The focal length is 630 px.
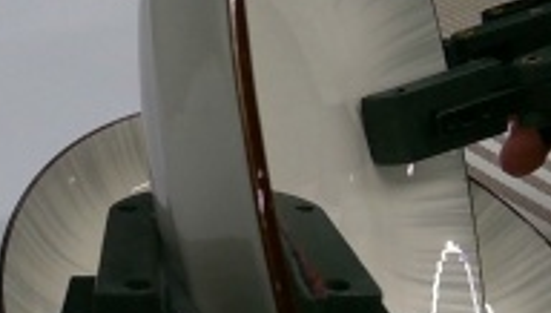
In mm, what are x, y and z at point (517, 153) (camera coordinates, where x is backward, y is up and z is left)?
(-227, 0, -78)

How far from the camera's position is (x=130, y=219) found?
9.8 centimetres

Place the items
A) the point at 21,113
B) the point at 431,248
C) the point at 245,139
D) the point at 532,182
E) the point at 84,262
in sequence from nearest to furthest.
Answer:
the point at 245,139, the point at 84,262, the point at 431,248, the point at 21,113, the point at 532,182

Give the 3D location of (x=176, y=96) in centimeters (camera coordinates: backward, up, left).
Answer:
(-7.5, 0.7, 1.2)

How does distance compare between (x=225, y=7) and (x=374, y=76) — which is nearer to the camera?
(x=225, y=7)

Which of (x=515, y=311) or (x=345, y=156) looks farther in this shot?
(x=515, y=311)

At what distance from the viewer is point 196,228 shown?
7.4 centimetres

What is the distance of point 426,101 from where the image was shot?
0.200 meters

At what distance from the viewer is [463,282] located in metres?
0.211

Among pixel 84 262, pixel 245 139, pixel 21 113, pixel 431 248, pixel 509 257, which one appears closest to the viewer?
pixel 245 139

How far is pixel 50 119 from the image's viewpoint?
0.286 metres

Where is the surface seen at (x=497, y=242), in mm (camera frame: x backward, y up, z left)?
(-238, -31, -77)

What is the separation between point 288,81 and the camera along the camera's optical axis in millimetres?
186

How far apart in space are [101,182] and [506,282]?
14.5cm

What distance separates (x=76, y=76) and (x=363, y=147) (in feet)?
0.588

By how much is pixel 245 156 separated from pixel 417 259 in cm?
15.0

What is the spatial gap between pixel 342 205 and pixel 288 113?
3.4cm

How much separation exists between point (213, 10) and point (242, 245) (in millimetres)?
28

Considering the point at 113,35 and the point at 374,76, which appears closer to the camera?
the point at 374,76

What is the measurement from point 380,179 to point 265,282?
0.144 m

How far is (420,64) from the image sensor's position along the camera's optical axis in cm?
22.1

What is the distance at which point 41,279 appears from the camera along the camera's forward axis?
0.577 feet

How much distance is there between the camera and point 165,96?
7.6 centimetres
